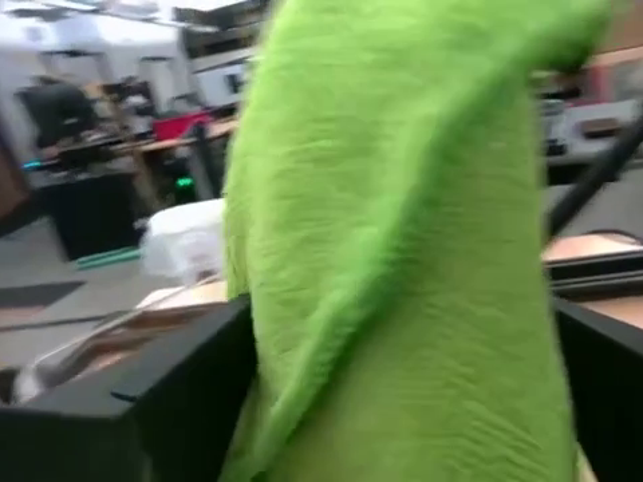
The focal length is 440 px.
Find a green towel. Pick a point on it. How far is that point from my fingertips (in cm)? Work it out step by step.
Where the fingertips would meet: at (400, 321), depth ≈ 11.0 cm
Green towel: at (385, 196), depth ≈ 7.8 cm
Forward = object depth − fingertip depth = 7.8 − 11.0 = -3.2 cm
Right of the fingertips ≈ -0.6 cm
Down from the fingertips ≈ -2.8 cm
Total distance = √(forward² + right² + down²) = √((-3.2)² + (-0.6)² + (-2.8)²) = 4.3 cm
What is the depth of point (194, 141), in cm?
458.5
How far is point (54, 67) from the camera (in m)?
4.496
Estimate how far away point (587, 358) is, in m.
0.089
